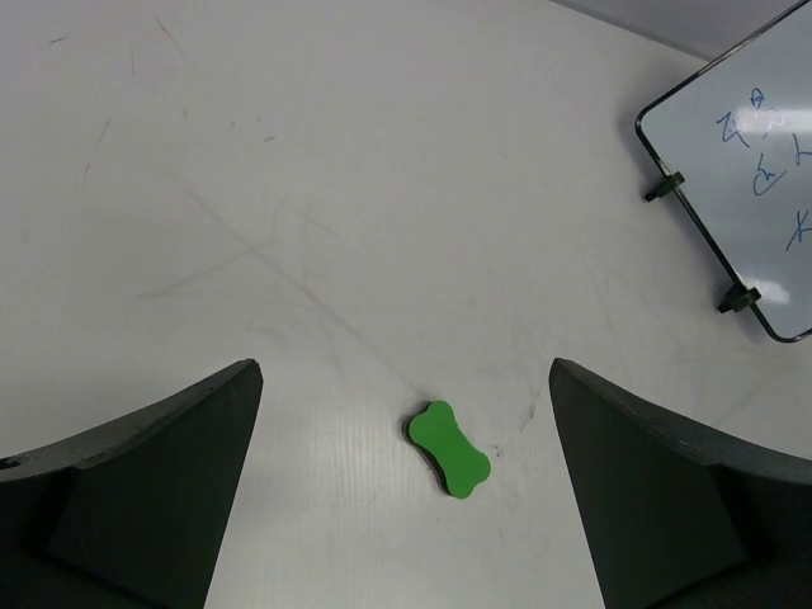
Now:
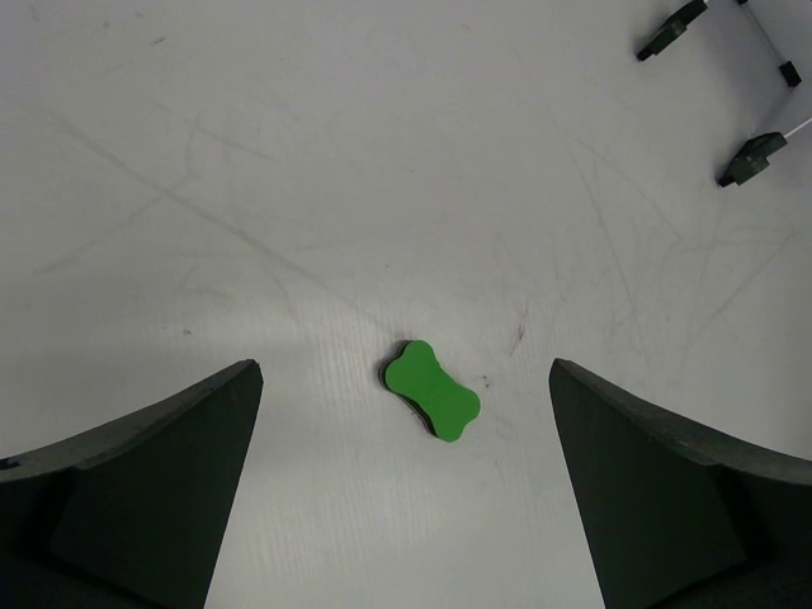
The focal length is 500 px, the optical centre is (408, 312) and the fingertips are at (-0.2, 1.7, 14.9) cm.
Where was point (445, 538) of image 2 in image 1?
[446, 597]
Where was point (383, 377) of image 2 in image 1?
[407, 429]
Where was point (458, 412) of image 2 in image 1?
[470, 472]
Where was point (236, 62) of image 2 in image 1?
[323, 161]
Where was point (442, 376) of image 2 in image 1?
[458, 435]
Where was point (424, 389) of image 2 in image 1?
[441, 445]
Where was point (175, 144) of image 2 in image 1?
[267, 214]
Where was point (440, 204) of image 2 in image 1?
[471, 291]
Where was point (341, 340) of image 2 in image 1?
[374, 392]
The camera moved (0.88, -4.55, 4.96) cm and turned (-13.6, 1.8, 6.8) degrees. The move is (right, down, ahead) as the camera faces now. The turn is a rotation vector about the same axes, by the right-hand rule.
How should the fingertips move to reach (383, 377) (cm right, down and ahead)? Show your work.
In image 1: (407, 429)
Lens distortion: small
Corrected for the turn = (407, 429) rotated by (13.6, -1.8, -6.8) degrees = (398, 309)
Shift in y = 309 - 377 = -68 px
Pixels from centre = 309 - 312 = -3 px
Depth = (focal length × move down - pixels from centre × move ahead) / shift = (500 × (-4.55) - (-3) × 4.96) / (-68) = (-2275 - (-14.88)) / (-68) = -2260.12 / (-68) = 33.2 cm
Right of the camera = (x - centre x) × depth / focal length = (383 - 408) × 33.2 / 500 = -1.7 cm
Down from the camera = (y - centre y) × depth / focal length = (377 - 312) × 33.2 / 500 = 4.3 cm
From the fingertips = (right, down, depth) - fingertips = (-1.7, 4.3, 33.2) - (-0.2, 1.7, 14.9) = (-1.5, 2.6, 18.3) cm
Between the fingers? no
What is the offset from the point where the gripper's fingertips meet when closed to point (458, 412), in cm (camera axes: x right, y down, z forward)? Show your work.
In image 1: (470, 472)
Lens distortion: small
Corrected for the turn = (470, 472) rotated by (13.6, -1.8, -6.8) degrees = (462, 341)
Shift in y = 341 - 412 = -71 px
Pixels from centre = 341 - 312 = 29 px
Depth = (focal length × move down - pixels from centre × move ahead) / shift = (500 × (-4.55) - 29 × 4.96) / (-71) = (-2275 - 143.84) / (-71) = -2418.84 / (-71) = 34.1 cm
Right of the camera = (x - centre x) × depth / focal length = (458 - 408) × 34.1 / 500 = 3.4 cm
Down from the camera = (y - centre y) × depth / focal length = (412 - 312) × 34.1 / 500 = 6.8 cm
From the fingertips = (right, down, depth) - fingertips = (3.4, 6.8, 34.1) - (-0.2, 1.7, 14.9) = (3.6, 5.1, 19.2) cm
Between the fingers? no
